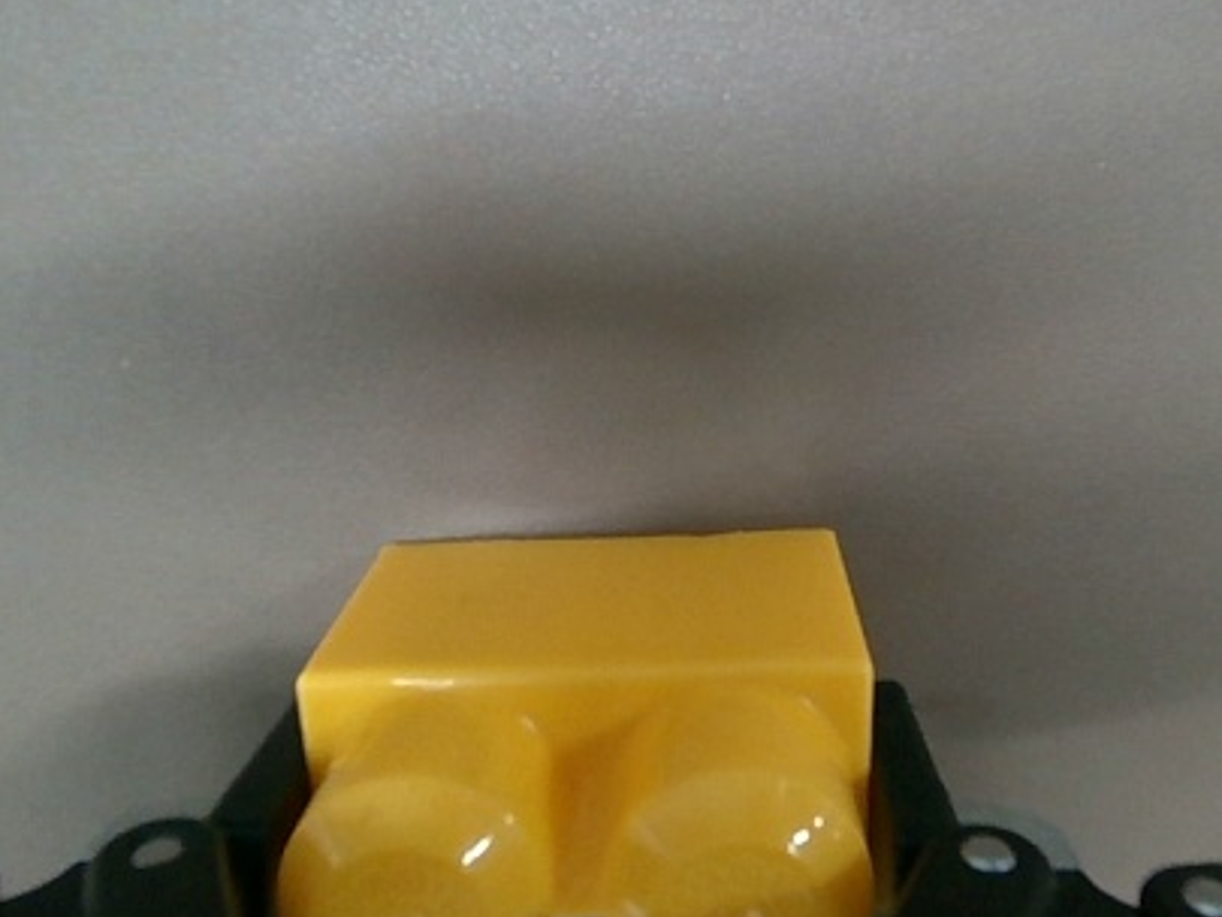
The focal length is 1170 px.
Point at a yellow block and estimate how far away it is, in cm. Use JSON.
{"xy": [614, 731], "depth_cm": 12.3}
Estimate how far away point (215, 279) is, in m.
0.152
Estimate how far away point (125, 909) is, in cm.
10.2
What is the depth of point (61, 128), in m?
0.148
